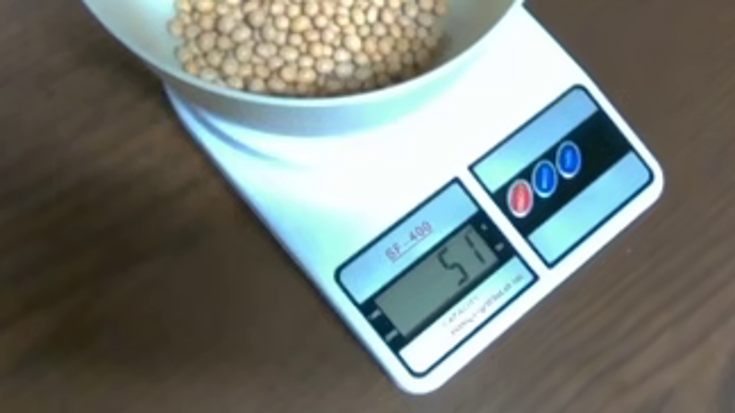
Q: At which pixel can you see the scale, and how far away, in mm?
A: (461, 243), 302 mm
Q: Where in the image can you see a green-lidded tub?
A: I can't find the green-lidded tub in this picture.
